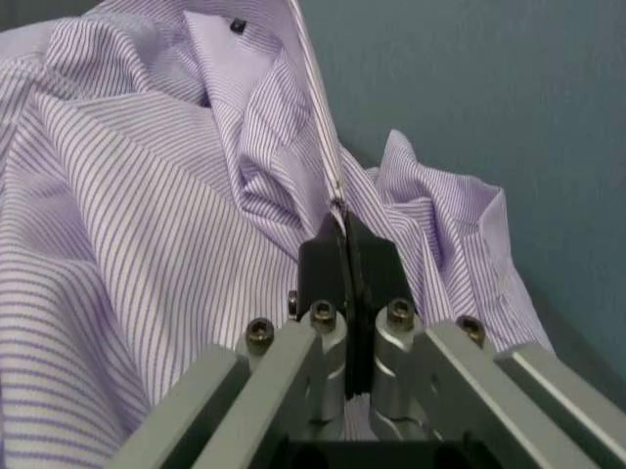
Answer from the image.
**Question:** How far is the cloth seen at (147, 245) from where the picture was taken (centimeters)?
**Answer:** Somewhere near 13.5 centimeters.

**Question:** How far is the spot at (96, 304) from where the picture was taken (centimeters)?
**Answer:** Somewhere near 12.5 centimeters.

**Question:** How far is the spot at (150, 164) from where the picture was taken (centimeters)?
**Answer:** Somewhere near 15.2 centimeters.

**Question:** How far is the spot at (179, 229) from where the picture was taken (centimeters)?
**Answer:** Somewhere near 14.6 centimeters.

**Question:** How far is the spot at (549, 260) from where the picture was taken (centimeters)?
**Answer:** Somewhere near 37.1 centimeters.

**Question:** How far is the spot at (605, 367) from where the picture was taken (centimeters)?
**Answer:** Somewhere near 36.8 centimeters.

